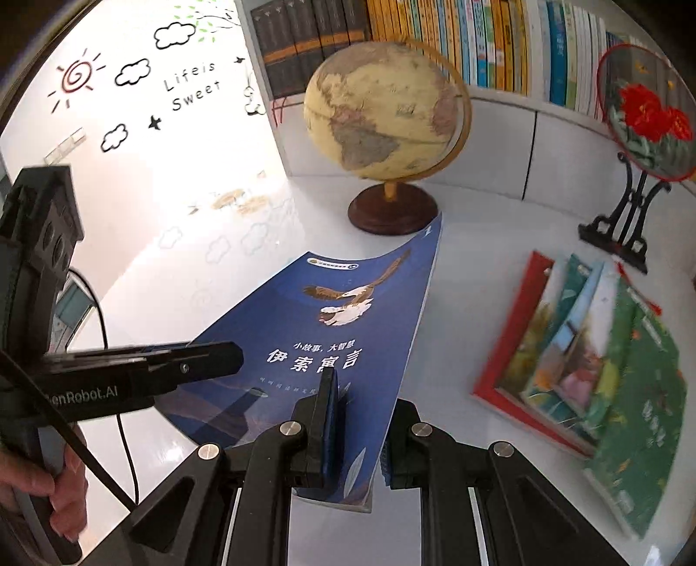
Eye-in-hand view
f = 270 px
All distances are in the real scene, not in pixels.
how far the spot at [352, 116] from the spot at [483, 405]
0.296 m.
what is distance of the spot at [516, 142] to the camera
0.309 m.
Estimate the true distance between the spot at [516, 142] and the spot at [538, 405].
0.390 m.
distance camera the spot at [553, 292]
0.241 m.
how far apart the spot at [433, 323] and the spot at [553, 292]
0.151 m.
